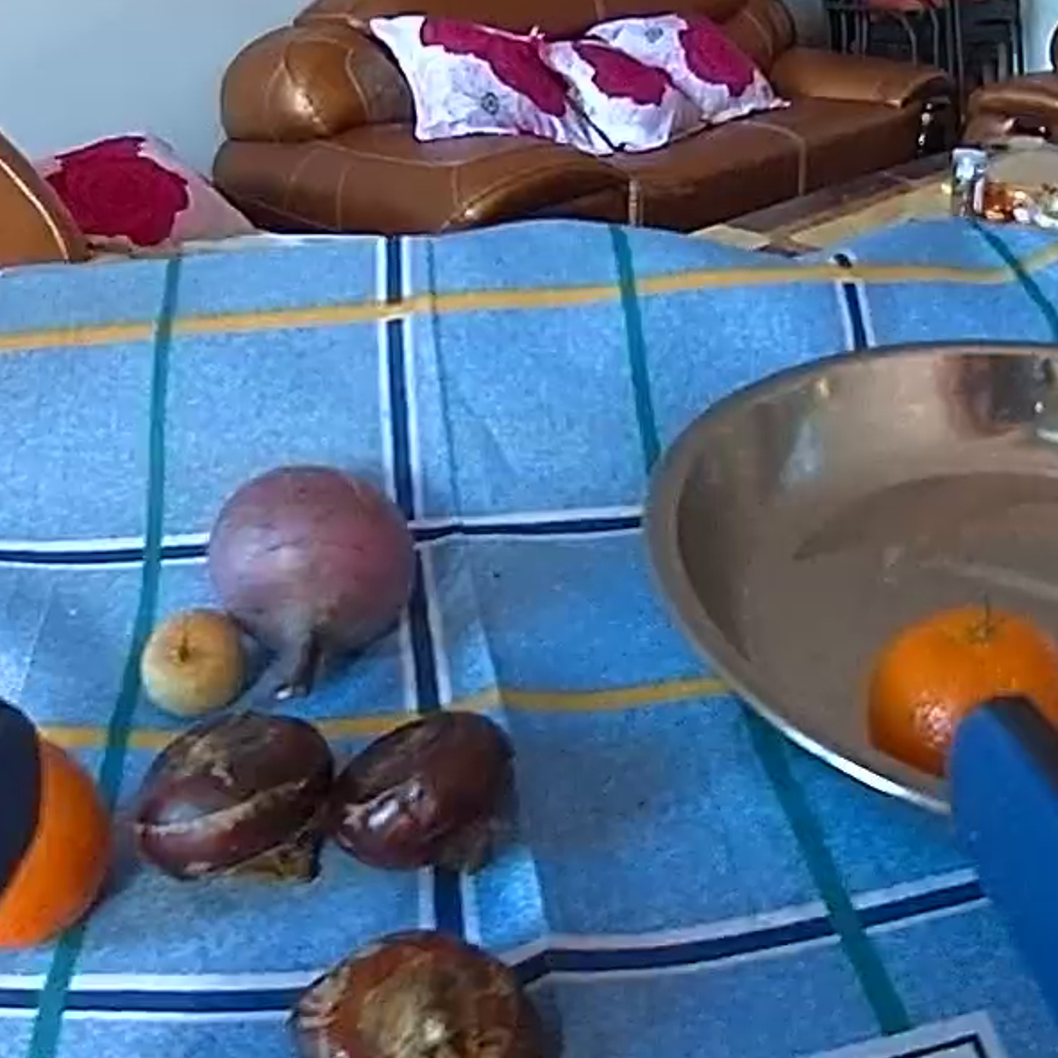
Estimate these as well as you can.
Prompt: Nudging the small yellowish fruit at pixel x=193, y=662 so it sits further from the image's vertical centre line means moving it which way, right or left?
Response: Left.

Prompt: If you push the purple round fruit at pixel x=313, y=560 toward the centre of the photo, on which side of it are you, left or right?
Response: Left.

